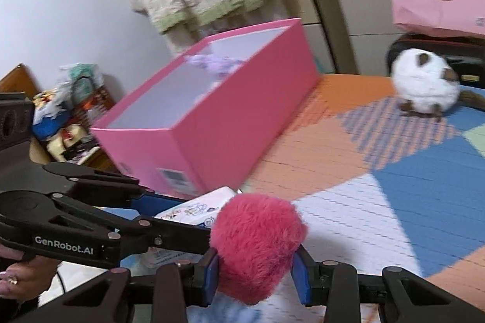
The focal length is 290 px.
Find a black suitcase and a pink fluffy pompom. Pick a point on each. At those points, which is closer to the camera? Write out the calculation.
Black suitcase: pixel (471, 57), depth ≈ 58.5 cm
Pink fluffy pompom: pixel (256, 233), depth ≈ 13.3 cm
Comparison: 13.3 < 58.5
Answer: pink fluffy pompom
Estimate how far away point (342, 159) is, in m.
0.299
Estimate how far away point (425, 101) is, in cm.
27.1
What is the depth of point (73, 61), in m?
1.182
